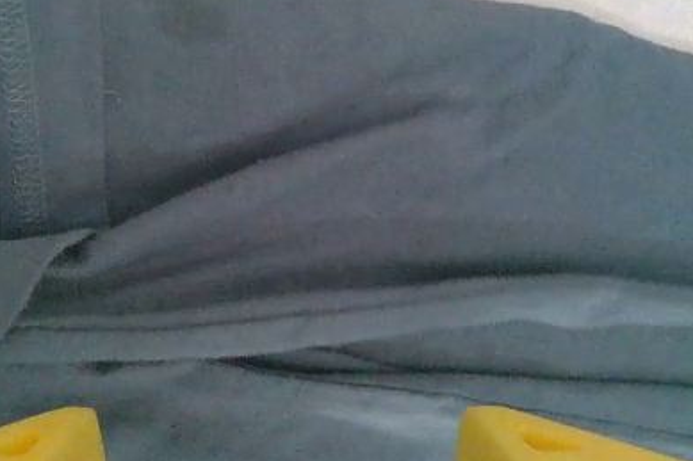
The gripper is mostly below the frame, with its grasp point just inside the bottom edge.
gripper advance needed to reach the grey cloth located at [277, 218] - 10 centimetres
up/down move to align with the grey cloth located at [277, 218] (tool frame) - down by 2 centimetres
